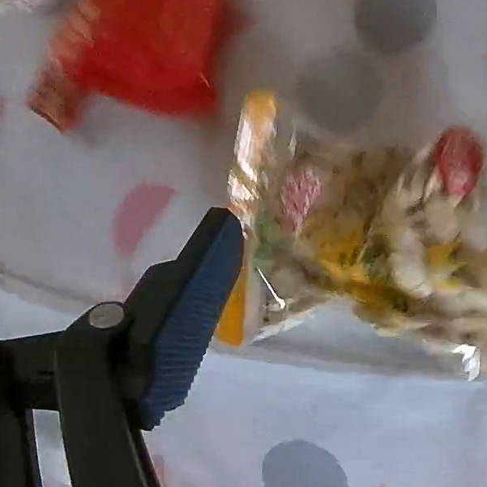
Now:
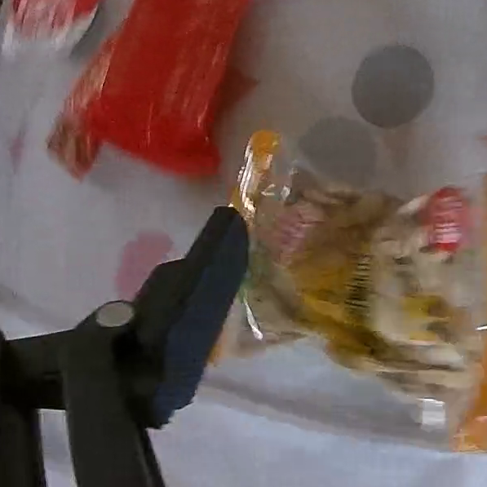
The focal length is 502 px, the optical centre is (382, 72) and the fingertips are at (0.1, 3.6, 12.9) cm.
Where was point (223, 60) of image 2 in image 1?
out of view
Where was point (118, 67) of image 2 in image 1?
[103, 13]
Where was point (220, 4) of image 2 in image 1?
out of view
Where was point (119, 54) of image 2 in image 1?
[102, 0]
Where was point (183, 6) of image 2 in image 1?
out of view
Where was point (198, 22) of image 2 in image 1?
out of view
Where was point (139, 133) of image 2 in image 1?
[129, 79]
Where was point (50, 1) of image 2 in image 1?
out of view
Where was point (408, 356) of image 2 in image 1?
[436, 308]
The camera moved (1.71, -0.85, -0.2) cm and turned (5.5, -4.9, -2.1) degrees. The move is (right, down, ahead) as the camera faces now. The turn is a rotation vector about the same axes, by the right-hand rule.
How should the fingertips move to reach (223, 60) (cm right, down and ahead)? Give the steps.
In image 1: out of view, so can't triangulate
Depth ≈ 19.4 cm
Right of the camera ≈ -6.4 cm
Down from the camera ≈ -0.5 cm
Offset = (right, down, depth) − fingertips = (-6.4, -0.5, 19.4) − (0.1, 3.6, 12.9) = (-6.5, -4.1, 6.5) cm
Between the fingers? no
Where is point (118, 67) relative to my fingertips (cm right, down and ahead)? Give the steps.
In image 1: (103, 13)
Lens distortion: large, but it has little effect on this depth
With the camera's turn undone = (103, 13) rotated by (-5.5, 4.9, 2.1) degrees = (160, 54)
Disparity in x = 160 − 118 = 42 px
Pixels from centre = 160 − 382 = -222 px
Depth = (focal length × move right − pixels from centre × move ahead) / disparity = (502 × 1.71 − (-222) × (-0.2)) / 42 = (858.42 − 44.4) / 42 = 814.02 / 42 = 19.4 cm
Right of the camera ≈ -11.3 cm
Down from the camera ≈ -0.2 cm
Offset = (right, down, depth) − fingertips = (-11.3, -0.2, 19.4) − (0.1, 3.6, 12.9) = (-11.4, -3.8, 6.5) cm
Between the fingers? no
